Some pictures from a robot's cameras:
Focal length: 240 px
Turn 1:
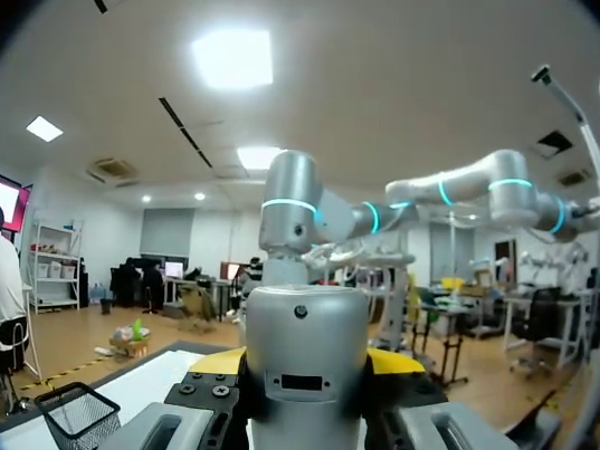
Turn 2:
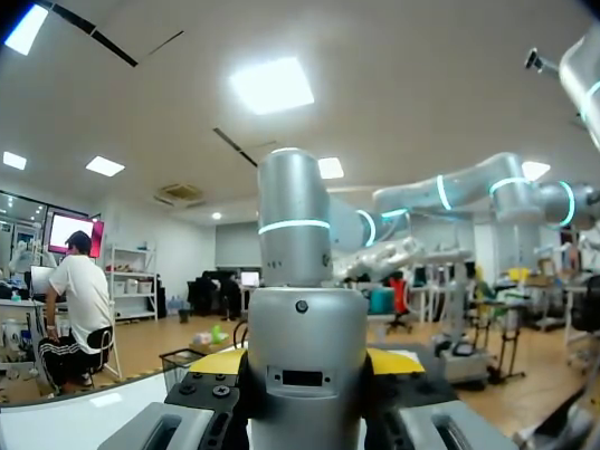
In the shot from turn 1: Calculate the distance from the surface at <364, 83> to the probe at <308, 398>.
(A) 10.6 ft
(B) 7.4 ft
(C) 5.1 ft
B
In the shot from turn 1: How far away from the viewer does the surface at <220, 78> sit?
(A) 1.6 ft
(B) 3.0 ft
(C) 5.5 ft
C
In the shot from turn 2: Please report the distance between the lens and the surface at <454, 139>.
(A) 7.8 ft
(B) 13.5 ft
A
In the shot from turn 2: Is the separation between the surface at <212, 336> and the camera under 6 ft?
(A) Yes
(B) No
B
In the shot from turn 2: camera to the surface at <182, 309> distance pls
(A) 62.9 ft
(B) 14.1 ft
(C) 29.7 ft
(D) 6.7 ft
B
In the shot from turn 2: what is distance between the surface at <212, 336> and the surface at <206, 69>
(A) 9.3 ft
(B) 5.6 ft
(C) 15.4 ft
A
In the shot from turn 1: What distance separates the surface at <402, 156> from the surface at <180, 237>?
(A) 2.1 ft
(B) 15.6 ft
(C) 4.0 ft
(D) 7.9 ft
B
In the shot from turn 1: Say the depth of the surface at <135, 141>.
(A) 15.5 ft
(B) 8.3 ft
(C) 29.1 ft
B
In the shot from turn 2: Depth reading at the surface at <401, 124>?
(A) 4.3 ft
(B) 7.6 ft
B
